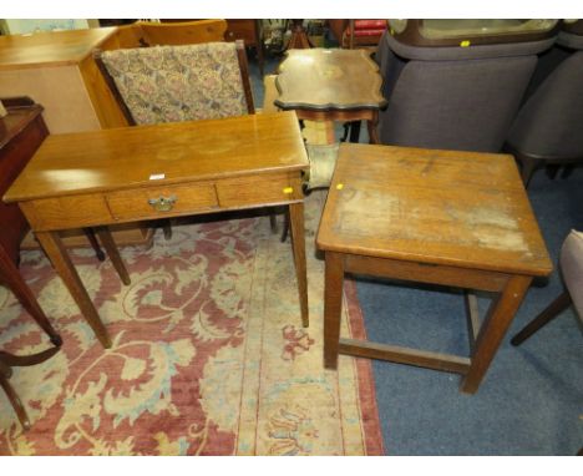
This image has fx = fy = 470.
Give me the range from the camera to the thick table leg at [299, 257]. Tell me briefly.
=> 1.48 m, roughly.
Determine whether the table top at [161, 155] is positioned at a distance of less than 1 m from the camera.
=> no
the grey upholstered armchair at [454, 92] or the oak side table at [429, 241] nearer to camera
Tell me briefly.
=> The oak side table is closest.
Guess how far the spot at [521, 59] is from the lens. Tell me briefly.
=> 1.65 m, roughly.
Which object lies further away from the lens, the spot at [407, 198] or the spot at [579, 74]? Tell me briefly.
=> Probably the spot at [579, 74].
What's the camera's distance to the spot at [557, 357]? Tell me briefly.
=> Estimated at 1.62 m.
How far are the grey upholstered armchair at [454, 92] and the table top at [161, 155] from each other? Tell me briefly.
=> ~1.07 m
